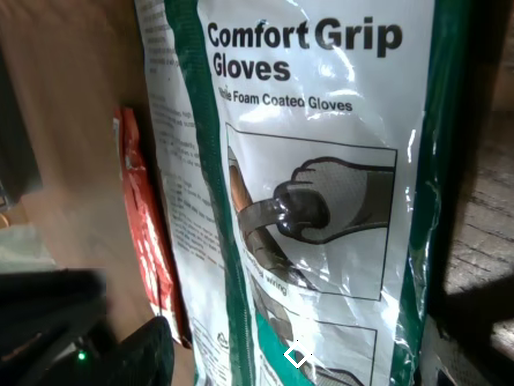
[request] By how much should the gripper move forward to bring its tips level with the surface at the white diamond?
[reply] About 1.0 cm
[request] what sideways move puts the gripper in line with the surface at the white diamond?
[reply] Right: 0.3 cm
